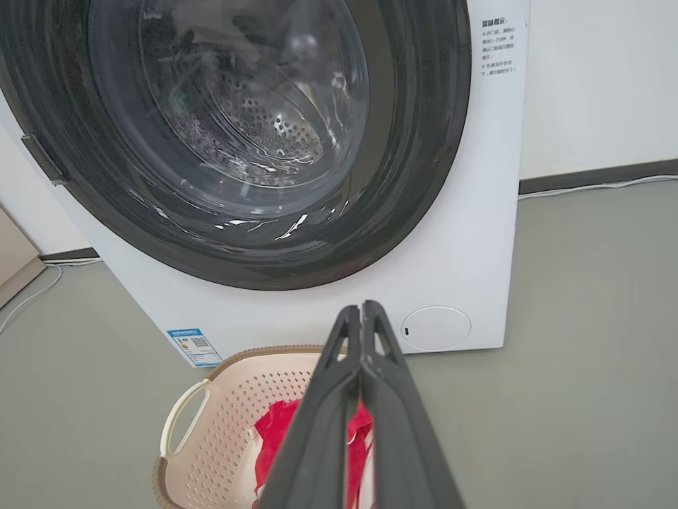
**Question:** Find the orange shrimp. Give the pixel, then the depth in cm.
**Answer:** I can't find the orange shrimp in this picture.

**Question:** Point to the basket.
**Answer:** (222, 424)

